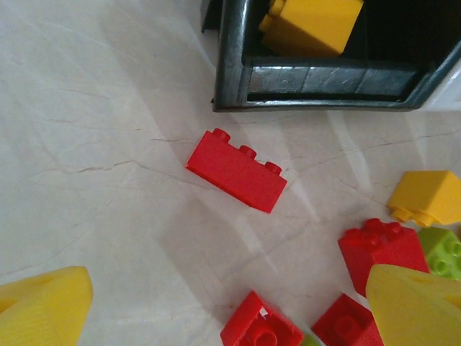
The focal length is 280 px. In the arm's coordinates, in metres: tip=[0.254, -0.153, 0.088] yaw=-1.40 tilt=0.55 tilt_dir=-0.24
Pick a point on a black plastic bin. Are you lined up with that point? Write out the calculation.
Black plastic bin: pixel (404, 46)
Spot straight below the gripper: (197, 240)
Offset right in the image ≈ 0.103 m
Offset up in the image ≈ 0.104 m
Image right, in the arm's axes = (cos(yaw), sin(yaw)) = (cos(-1.40), sin(-1.40)) = (0.170, -0.985)
Image up, in the arm's axes = (-sin(yaw), cos(yaw)) = (0.985, 0.170)
Move = offset right × image right + offset up × image up = 0.103 × (0.170, -0.985) + 0.104 × (0.985, 0.170) = (0.120, -0.084) m
New position = tip + move = (0.254, -0.153) + (0.120, -0.084) = (0.374, -0.237) m
Distance to move = √(0.120² + (-0.084)²) = 0.146 m
Lined up (within 0.02 m)? 0.146 ≥ 0.02, so no
